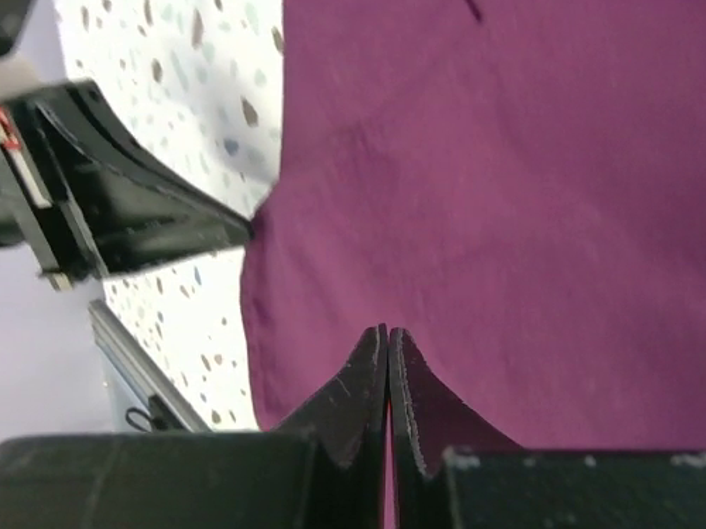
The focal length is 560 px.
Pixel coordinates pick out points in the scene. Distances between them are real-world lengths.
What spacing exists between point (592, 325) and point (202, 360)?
1.425ft

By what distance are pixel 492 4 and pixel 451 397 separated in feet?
0.547

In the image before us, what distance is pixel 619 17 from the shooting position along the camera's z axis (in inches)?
6.75

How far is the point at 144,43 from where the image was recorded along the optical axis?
44.5 centimetres

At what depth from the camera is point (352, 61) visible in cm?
26.7

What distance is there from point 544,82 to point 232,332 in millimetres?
356

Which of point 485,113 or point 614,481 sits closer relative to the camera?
point 614,481

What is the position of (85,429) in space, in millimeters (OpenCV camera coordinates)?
(-428, 265, 914)

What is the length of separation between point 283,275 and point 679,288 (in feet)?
0.679

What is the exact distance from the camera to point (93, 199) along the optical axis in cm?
30.1

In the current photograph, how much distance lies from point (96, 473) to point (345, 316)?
0.868 ft

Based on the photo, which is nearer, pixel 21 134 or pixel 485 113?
pixel 485 113

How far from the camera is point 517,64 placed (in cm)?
20.3

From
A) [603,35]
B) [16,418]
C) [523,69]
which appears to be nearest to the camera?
[603,35]

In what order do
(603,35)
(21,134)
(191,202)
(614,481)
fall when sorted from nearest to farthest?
(614,481) < (603,35) < (21,134) < (191,202)

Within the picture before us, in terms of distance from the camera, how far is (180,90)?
42.3 cm

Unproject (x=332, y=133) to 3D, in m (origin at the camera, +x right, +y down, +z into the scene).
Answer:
(-0.010, -0.067, 0.287)

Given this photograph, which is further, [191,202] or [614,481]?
[191,202]

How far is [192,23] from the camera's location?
381 millimetres

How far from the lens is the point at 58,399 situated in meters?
0.853

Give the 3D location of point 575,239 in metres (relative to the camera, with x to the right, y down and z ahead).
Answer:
(0.085, -0.010, 0.206)

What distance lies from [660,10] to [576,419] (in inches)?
5.64

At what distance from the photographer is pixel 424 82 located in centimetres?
24.0
